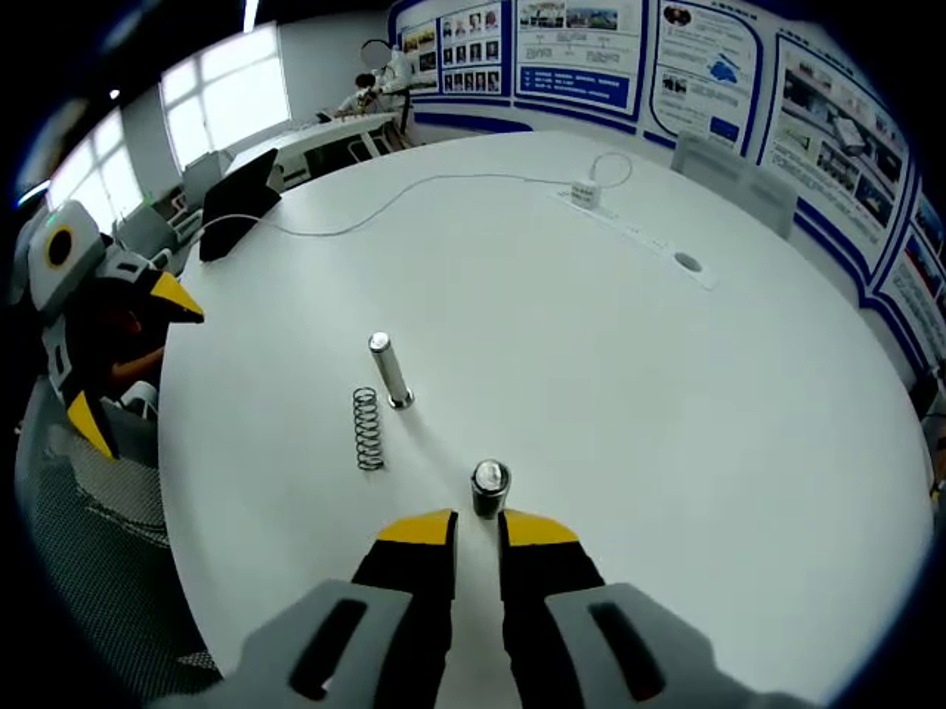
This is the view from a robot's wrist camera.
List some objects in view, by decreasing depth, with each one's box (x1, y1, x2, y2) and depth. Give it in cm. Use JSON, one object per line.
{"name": "gray office chair", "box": [346, 137, 372, 162], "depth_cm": 171.4}
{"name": "white desk", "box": [226, 112, 398, 174], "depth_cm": 125.3}
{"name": "white plug adapter", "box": [571, 167, 602, 210], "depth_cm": 36.0}
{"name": "white power strip", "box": [550, 189, 718, 291], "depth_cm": 31.1}
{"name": "metal spring", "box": [353, 387, 384, 471], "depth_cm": 18.6}
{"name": "metal cylinder", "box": [368, 332, 414, 409], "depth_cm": 15.0}
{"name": "metal cylinder", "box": [472, 459, 511, 520], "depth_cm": 10.9}

